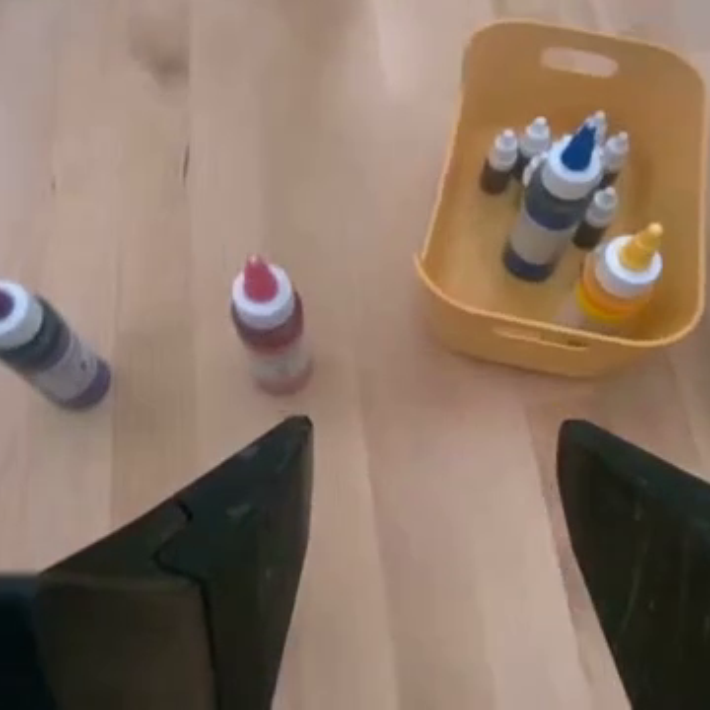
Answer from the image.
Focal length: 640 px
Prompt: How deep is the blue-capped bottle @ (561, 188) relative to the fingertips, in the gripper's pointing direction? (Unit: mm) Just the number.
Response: 237

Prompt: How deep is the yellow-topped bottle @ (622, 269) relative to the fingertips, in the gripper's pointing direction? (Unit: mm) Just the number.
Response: 197

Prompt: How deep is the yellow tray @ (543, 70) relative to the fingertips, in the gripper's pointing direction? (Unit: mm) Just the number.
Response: 348

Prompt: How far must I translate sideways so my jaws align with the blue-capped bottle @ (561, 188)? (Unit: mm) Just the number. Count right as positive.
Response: +83

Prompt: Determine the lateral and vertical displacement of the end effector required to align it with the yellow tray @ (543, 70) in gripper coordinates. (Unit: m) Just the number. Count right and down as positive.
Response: [+0.095, -0.083]

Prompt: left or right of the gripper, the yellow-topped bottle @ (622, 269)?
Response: right

